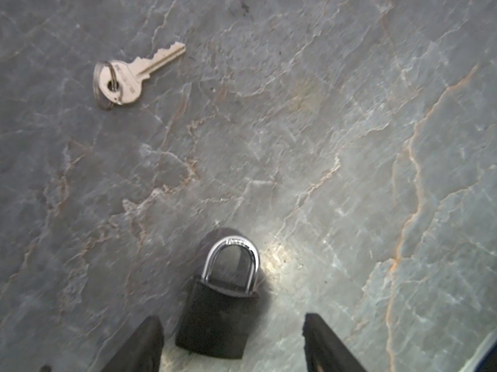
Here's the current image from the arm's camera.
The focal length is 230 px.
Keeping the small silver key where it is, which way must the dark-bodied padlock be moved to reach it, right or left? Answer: left
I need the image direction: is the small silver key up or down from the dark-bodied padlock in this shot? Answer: up
